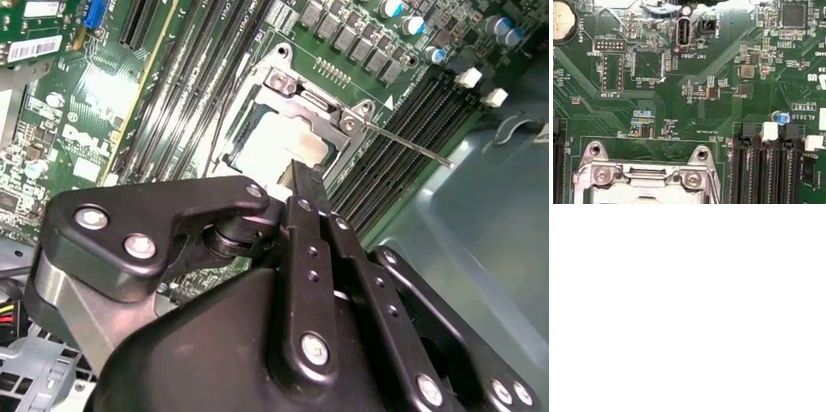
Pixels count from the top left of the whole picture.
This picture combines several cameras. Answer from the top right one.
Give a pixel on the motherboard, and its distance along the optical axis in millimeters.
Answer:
[634, 76], 207 millimeters

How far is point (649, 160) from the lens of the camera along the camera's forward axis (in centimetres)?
20.5

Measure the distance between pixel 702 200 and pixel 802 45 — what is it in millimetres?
95

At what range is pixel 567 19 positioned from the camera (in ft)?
0.65

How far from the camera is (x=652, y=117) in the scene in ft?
0.68

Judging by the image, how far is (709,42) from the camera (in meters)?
0.21

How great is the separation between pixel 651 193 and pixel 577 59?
7.9 cm

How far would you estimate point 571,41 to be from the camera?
20.3cm

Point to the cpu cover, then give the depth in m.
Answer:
(642, 188), 0.198 m

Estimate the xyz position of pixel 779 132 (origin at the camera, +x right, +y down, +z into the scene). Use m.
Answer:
(0.043, 0.015, 0.202)

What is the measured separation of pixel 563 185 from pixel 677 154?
0.06m

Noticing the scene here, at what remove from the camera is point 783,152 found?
0.21 m

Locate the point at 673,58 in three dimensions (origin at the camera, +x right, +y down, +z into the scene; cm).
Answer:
(-0.9, -2.3, 21.0)

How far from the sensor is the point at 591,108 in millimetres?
203

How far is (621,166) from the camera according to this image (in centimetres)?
19.9
